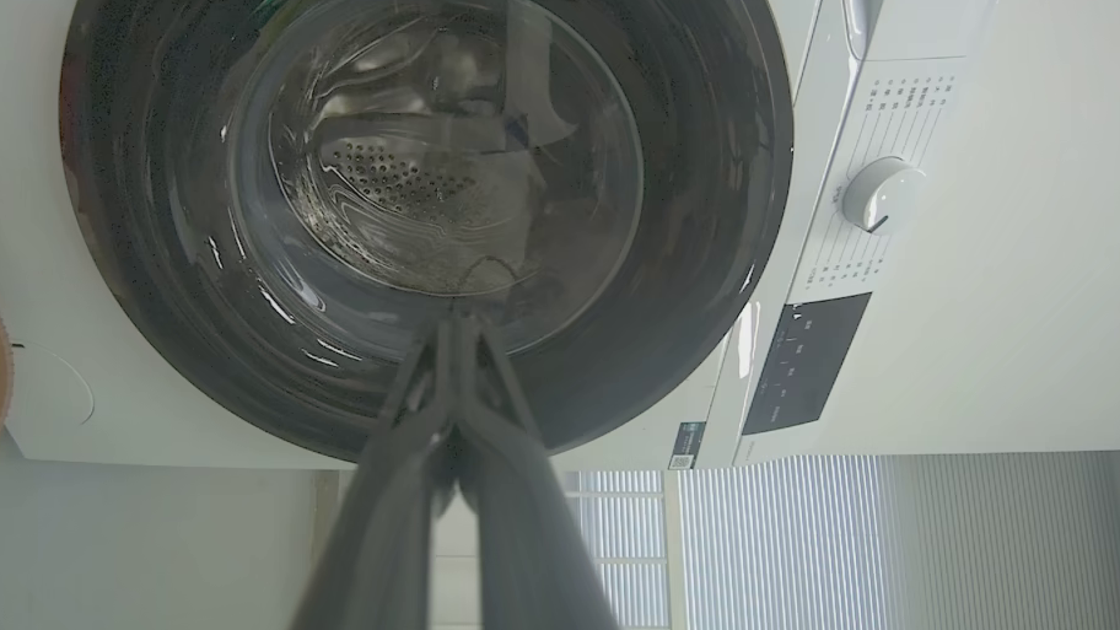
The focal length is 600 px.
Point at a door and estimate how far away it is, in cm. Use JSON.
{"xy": [166, 272], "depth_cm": 44.8}
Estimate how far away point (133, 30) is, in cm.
36.3
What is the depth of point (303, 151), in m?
0.478
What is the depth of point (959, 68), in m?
0.408
